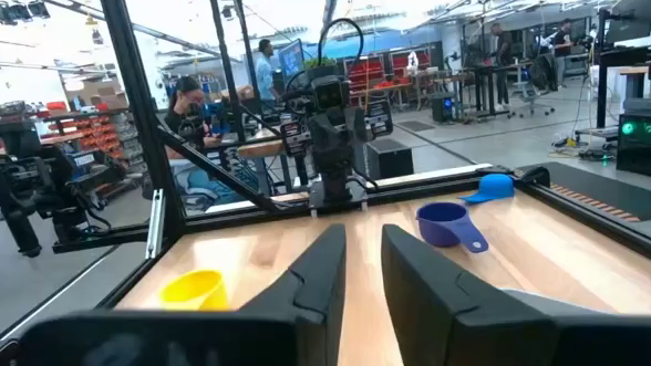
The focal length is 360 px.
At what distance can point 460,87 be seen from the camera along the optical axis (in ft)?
18.44

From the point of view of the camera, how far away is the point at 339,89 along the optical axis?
0.60 m

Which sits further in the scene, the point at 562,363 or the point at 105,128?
the point at 105,128

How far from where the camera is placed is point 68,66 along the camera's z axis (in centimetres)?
428.7

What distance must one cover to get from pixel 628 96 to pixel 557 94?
2545mm

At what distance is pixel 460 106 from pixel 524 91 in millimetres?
998

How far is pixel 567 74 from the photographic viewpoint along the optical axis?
565.9 centimetres

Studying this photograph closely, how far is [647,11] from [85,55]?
5.91 m

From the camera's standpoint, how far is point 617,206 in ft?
8.15

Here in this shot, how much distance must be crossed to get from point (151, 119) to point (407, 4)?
5137 mm

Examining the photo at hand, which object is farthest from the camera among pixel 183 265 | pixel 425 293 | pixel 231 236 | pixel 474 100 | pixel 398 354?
pixel 474 100

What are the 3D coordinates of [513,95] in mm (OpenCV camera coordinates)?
(3129, -1459, 5978)

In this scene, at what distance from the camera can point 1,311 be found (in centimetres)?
225.6

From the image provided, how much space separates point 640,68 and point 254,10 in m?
3.94

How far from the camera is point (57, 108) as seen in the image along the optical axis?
4.21m

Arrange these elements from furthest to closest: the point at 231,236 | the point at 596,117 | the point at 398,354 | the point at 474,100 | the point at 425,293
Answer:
the point at 474,100 > the point at 596,117 > the point at 231,236 > the point at 398,354 > the point at 425,293

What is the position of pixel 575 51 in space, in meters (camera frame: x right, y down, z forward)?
(3.690, -1.947, 5.282)

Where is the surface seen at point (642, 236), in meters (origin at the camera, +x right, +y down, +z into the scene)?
(0.403, 0.067, 0.452)

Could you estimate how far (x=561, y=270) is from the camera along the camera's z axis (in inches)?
17.06

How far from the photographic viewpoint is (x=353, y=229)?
0.66m

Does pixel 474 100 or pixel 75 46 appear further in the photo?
pixel 474 100

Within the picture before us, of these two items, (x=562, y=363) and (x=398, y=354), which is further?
(x=398, y=354)

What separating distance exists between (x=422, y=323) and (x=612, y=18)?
4.61m
